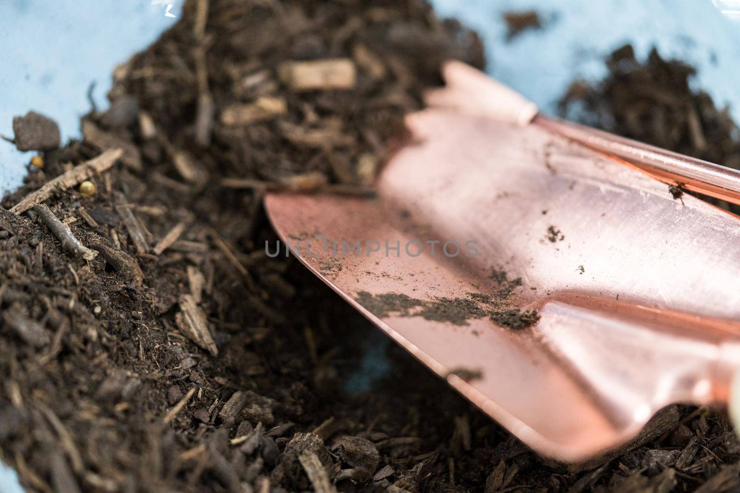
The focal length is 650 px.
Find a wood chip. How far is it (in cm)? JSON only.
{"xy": [68, 179], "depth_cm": 16.3}
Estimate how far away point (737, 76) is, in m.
0.20
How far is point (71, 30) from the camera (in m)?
0.18
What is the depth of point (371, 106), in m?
0.22
